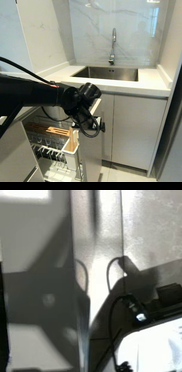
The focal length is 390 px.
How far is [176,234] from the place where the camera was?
882 mm

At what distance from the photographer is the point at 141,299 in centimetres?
91.8

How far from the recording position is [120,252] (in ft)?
2.94

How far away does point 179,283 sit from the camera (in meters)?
0.90

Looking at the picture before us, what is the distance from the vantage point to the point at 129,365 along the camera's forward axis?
661mm

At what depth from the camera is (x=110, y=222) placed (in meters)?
0.88

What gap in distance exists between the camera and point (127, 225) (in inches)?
34.64

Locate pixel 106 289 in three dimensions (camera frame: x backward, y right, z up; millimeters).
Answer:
(-917, 35, -20)

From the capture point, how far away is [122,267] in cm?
90.4

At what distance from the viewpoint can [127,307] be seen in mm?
695
